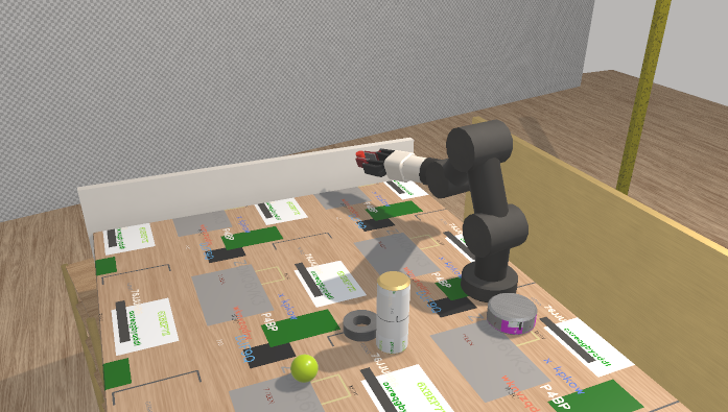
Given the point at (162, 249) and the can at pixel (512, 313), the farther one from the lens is the point at (162, 249).
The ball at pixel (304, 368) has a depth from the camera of 927 millimeters.
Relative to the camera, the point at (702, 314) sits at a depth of 1094 millimeters.
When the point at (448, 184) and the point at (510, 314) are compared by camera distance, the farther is the point at (448, 184).
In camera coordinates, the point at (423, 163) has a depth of 1347 millimeters.
